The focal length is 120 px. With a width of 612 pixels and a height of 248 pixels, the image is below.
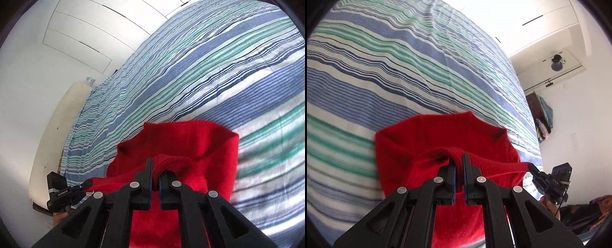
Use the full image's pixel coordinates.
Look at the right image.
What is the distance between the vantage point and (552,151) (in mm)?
1502

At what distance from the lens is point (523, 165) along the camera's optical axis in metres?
0.240

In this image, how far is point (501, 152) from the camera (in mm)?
293

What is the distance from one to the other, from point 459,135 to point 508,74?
770mm

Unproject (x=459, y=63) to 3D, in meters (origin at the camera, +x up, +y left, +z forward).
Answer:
(0.206, -0.005, 0.349)

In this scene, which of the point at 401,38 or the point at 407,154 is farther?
the point at 401,38

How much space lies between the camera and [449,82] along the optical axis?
0.928 feet

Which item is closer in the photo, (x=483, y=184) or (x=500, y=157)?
(x=483, y=184)

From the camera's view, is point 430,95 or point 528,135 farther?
point 528,135

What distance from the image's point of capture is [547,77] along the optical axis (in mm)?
1834

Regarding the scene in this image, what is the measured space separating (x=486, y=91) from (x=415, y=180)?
37.3cm

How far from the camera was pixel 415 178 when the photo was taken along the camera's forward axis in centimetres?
14.0

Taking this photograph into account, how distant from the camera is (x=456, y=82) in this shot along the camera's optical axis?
30.1 centimetres

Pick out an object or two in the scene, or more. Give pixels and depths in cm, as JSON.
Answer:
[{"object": "bed", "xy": [383, 67], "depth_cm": 16.9}]

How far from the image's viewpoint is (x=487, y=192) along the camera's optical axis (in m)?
0.064

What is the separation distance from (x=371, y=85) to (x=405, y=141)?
0.113 meters

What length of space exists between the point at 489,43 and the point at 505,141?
91.1 cm

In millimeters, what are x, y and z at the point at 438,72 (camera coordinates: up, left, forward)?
(134, 49, 268)
